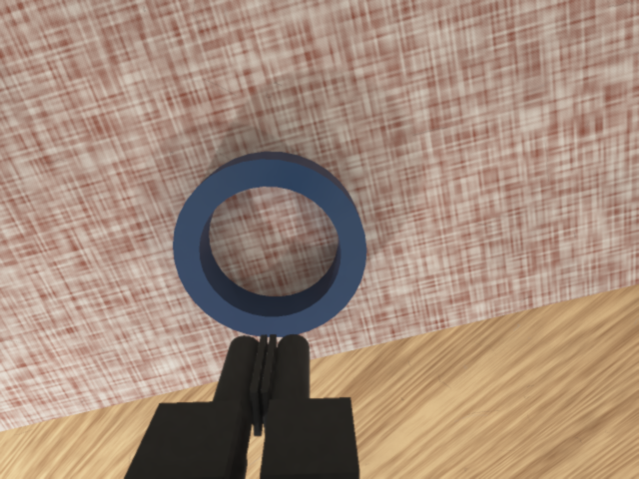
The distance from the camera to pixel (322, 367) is 28.6 centimetres.
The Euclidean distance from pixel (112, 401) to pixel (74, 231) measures 12.4 centimetres.
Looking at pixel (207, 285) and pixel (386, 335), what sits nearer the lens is pixel (207, 285).
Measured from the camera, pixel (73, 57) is 21.2 centimetres away.
